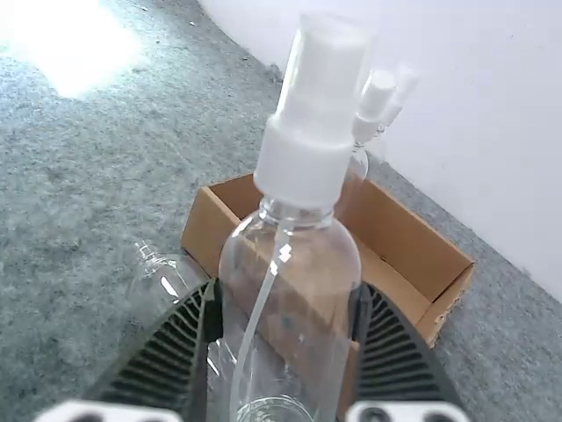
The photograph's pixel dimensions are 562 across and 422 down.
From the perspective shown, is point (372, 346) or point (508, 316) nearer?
point (372, 346)

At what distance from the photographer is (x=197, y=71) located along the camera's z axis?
49.2 cm

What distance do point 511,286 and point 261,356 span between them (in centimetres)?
37.4

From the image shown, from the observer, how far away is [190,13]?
25.07 inches

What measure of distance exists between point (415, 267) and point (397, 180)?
18.0cm

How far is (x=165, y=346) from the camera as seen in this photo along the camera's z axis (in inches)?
3.62

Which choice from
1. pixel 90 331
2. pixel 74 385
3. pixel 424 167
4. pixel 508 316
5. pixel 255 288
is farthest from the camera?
pixel 424 167

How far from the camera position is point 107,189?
0.287 meters

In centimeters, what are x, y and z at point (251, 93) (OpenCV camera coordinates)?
(-4.9, -15.2, 50.7)

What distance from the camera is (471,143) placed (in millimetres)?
444

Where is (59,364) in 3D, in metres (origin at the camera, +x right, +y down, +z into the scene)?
(-0.111, 0.073, 0.191)

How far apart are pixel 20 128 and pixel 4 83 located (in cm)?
6.5

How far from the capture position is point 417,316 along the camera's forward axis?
1.028ft

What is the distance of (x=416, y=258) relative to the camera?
0.330 metres

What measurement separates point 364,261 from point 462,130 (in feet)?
0.705

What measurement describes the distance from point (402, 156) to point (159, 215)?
1.069 feet

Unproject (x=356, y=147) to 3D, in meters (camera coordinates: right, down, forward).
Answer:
(0.043, -0.041, 0.252)

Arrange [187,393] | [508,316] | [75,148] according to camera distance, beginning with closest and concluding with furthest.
[187,393], [75,148], [508,316]

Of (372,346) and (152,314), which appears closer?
(372,346)

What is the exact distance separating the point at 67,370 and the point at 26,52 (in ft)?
1.076

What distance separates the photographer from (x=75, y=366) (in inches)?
7.60

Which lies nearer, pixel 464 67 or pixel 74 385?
pixel 74 385

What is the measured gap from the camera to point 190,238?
0.861ft
